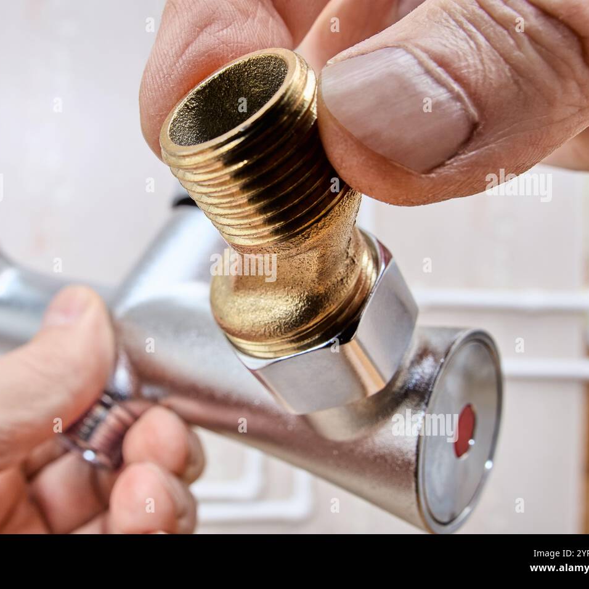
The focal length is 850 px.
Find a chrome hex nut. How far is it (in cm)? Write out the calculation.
Location: (347, 350)
Edge pixels: (284, 405), (411, 294)
Apparent size = √((411 − 284)² + (405 − 294)²) = 169 px
Actual size ≈ 2.8 cm
Distance = focal length × actual size / apparent size = 850 × 2.8 / 169 = 14.1 cm
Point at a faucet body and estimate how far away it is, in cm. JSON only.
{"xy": [226, 385], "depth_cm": 17.5}
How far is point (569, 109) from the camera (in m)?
0.119
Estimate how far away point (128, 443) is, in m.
0.198
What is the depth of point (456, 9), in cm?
11.5
